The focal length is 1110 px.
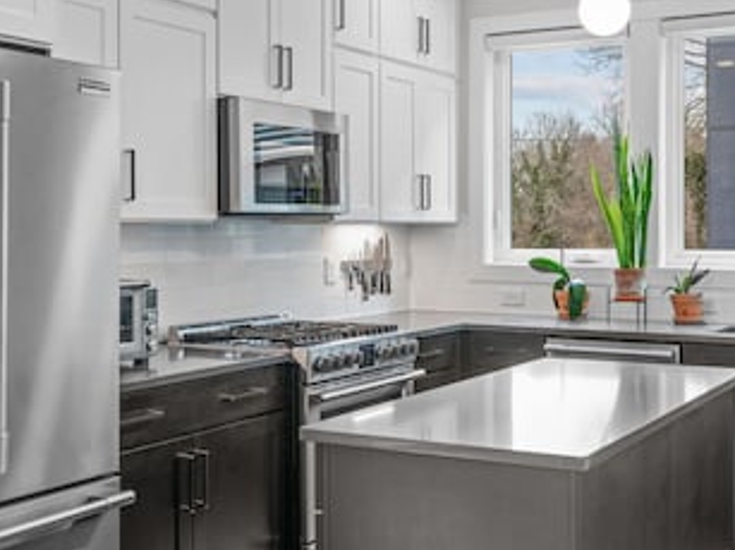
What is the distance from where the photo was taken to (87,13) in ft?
11.2

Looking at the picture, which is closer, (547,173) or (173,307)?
(173,307)

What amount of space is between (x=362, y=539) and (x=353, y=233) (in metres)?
2.99

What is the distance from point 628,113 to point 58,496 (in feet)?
11.6

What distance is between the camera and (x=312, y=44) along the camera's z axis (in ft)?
14.6

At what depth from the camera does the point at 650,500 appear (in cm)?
254

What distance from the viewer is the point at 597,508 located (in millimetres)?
2238

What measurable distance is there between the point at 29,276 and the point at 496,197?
11.6ft

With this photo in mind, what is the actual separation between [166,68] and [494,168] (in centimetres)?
235

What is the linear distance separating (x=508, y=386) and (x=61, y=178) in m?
1.24

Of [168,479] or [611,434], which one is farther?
[168,479]

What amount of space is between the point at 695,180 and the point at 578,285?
757 mm

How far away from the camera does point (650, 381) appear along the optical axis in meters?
2.99

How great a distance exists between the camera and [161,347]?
408 cm

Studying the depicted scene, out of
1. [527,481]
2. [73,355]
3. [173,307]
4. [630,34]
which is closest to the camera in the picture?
[527,481]

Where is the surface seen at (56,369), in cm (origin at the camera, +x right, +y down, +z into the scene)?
(-70, 21, 256)

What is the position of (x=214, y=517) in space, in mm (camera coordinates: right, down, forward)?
(-473, 754, 3530)

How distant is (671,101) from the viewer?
5.18m

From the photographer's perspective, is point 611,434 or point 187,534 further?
point 187,534

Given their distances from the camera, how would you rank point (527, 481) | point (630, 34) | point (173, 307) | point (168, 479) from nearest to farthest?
point (527, 481) → point (168, 479) → point (173, 307) → point (630, 34)

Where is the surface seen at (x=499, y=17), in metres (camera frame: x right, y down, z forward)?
(0.66, -1.30, 5.51)

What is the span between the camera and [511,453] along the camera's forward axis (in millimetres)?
2148

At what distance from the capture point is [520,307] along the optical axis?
553cm
